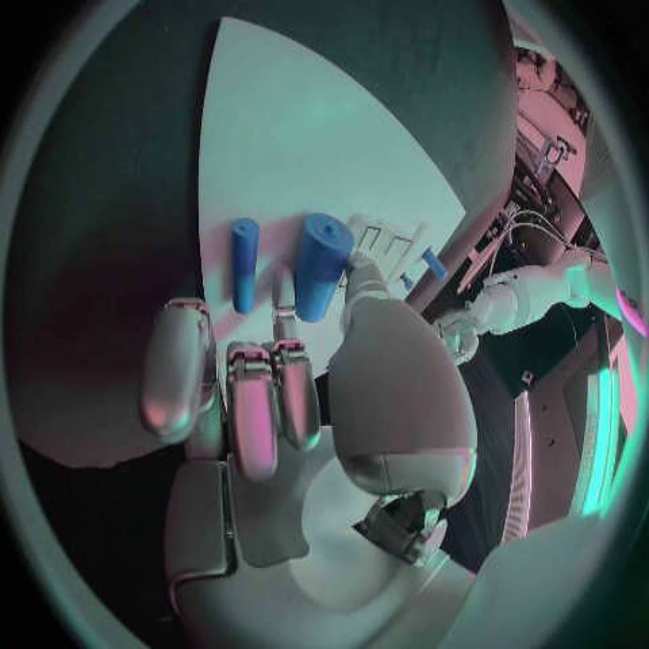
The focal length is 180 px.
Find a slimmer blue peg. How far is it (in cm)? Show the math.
Pixel: (244, 264)
Edges: (244, 218), (244, 314)
Apparent size = 314 − 218 = 96 px
True size ≈ 4.8 cm
Depth = focal length × true size ÷ apparent size = 180 × 4.8 ÷ 96 = 9.0 cm
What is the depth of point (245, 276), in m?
0.095
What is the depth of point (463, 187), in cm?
19.2
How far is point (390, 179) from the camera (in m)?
0.121
